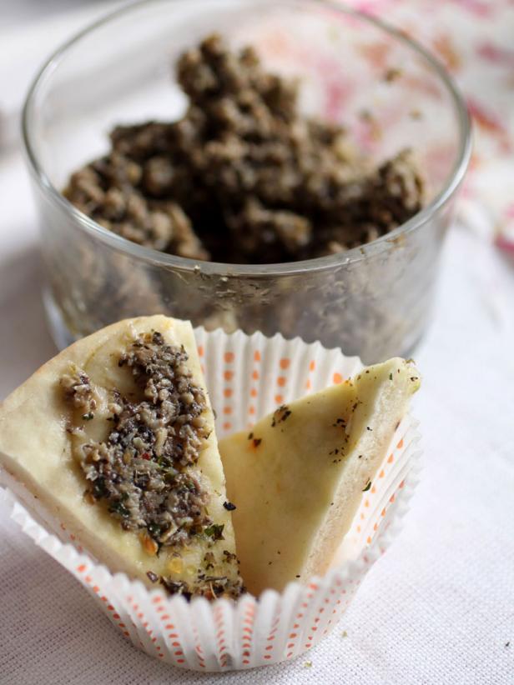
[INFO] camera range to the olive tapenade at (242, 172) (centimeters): 29.6
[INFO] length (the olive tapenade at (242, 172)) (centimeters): 7.9
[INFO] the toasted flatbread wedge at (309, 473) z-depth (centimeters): 23.0
